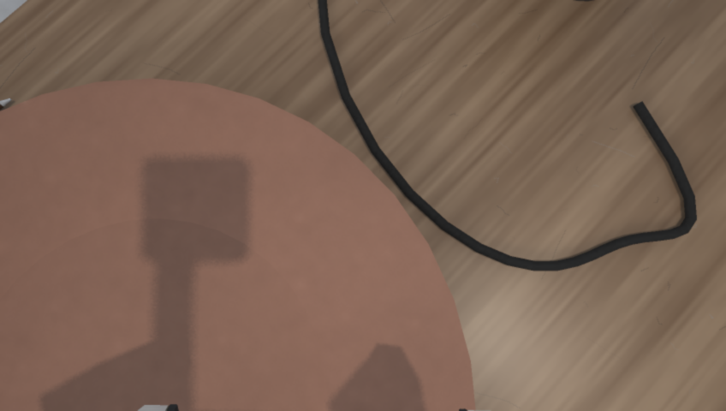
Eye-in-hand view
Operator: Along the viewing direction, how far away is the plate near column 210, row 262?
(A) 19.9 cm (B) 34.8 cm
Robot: A
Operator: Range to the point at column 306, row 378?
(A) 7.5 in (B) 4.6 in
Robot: A
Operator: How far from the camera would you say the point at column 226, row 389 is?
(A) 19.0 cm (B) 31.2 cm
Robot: A
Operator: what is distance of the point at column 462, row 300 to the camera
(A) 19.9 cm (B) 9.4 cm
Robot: A
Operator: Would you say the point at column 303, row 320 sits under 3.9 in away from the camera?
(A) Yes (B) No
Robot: B
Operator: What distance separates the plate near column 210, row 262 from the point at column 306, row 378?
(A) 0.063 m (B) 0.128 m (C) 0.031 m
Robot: A
